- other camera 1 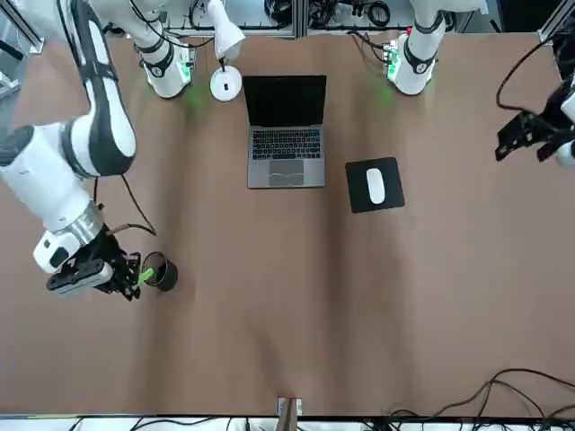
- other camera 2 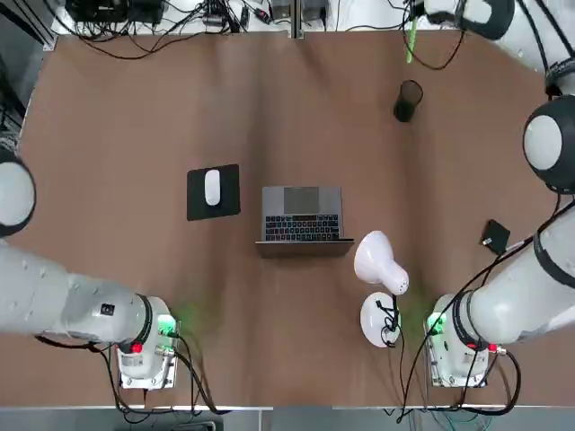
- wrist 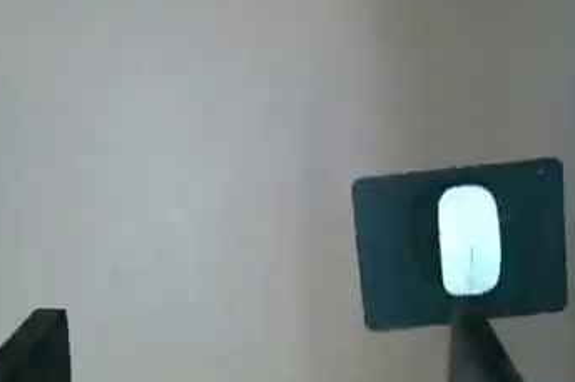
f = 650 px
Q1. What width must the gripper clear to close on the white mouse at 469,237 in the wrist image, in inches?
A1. Around 2.3 inches, I'd say.

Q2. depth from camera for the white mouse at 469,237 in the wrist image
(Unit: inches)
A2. That's 24.5 inches.

